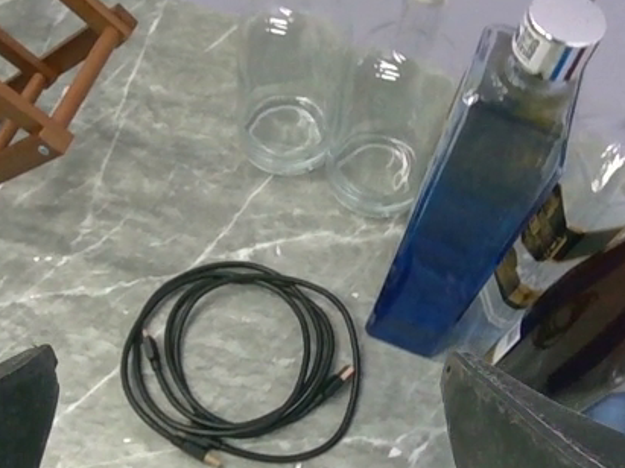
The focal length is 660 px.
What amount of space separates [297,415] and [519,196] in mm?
245

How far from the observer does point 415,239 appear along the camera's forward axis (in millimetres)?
410

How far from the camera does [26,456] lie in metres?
0.123

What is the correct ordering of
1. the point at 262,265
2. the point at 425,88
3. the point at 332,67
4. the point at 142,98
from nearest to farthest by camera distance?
the point at 425,88
the point at 332,67
the point at 262,265
the point at 142,98

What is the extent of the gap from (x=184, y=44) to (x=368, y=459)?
45.6 centimetres

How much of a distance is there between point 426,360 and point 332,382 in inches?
3.31

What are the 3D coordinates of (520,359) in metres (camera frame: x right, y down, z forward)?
(0.141, 0.086, 0.452)

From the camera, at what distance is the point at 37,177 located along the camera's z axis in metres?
0.593

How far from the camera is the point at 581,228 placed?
0.426 m

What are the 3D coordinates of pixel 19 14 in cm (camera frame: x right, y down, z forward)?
(-31.4, -23.4, 69.9)

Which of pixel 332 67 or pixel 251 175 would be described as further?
pixel 251 175

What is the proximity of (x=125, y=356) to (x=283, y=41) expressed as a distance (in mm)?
273

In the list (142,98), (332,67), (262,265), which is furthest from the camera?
(142,98)

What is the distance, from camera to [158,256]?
0.563 m

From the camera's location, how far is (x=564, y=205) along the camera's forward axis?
42.8cm

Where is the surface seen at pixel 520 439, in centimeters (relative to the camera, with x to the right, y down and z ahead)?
(3.1, 3.1, 10.0)

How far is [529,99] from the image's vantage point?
31.2 cm

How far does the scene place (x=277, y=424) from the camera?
48.8cm

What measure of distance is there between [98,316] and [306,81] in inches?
10.05

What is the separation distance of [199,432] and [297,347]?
4.14 inches

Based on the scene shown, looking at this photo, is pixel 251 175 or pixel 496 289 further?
pixel 251 175

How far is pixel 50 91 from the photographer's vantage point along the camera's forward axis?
0.648 meters

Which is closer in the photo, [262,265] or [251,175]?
[262,265]
